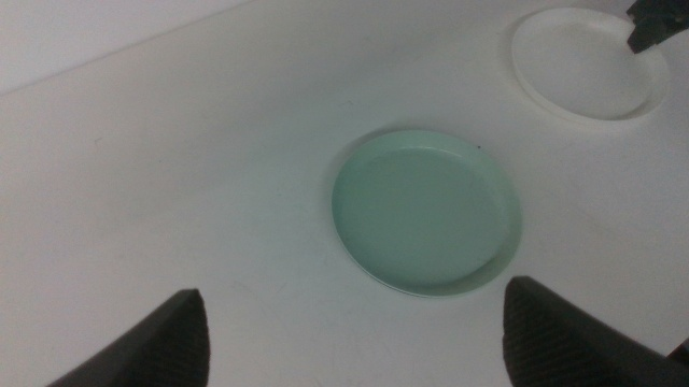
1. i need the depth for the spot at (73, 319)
About 433 mm from the camera.
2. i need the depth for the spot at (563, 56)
About 606 mm from the camera.
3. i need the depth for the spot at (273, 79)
About 588 mm from the camera.
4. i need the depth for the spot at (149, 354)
About 87 mm from the camera.
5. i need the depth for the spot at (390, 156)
About 527 mm from the camera.
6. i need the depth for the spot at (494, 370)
About 413 mm from the camera.
